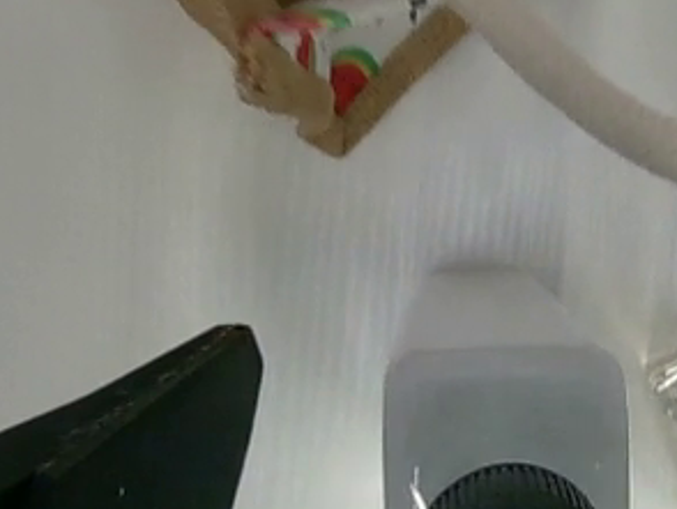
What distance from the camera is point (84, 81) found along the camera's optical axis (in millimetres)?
332

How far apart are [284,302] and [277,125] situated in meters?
0.063

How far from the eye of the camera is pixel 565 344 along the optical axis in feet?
0.543

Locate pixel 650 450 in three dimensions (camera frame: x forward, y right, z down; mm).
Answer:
(320, 115, 73)

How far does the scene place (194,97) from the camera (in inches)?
12.92

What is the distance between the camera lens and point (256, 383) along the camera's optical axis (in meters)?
0.156

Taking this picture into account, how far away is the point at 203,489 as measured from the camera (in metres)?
0.132

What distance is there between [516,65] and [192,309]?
0.654 ft

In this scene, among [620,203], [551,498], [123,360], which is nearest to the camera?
[551,498]

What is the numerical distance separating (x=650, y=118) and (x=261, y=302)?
0.668ft

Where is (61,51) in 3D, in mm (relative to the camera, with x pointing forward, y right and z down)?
(332, -94, -71)

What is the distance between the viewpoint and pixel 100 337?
0.339 m

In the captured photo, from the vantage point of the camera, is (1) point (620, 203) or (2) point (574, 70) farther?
(1) point (620, 203)

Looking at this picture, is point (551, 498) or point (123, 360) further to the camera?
point (123, 360)

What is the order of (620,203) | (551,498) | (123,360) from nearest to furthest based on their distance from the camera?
1. (551,498)
2. (620,203)
3. (123,360)

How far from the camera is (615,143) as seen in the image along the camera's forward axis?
153 mm

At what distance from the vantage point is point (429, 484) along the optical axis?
16.0cm

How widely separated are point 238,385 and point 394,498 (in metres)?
0.039

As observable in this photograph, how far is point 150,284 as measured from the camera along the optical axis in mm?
336

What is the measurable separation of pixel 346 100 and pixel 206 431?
191 mm

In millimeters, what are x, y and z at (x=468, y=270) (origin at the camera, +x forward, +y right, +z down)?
(323, 47, 6)

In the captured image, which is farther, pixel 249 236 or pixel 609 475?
pixel 249 236
